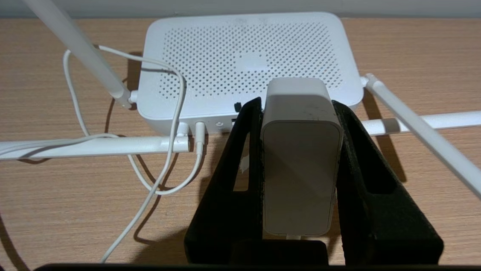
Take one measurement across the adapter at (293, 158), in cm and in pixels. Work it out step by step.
Physical size ≈ 2.6 cm
Endpoints: (262, 158), (339, 158)
Size in pixels = 339 − 262 = 77 px
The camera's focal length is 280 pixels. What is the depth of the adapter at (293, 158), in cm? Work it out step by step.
Distance from the camera = focal length × physical size / size in pixels = 280 × 2.6 / 77 = 9.5 cm
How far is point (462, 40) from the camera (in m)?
0.324
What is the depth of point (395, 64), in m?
0.298
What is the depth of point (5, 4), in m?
0.280
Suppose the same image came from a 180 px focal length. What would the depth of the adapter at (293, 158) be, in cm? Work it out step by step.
Distance from the camera = focal length × physical size / size in pixels = 180 × 2.6 / 77 = 6.1 cm
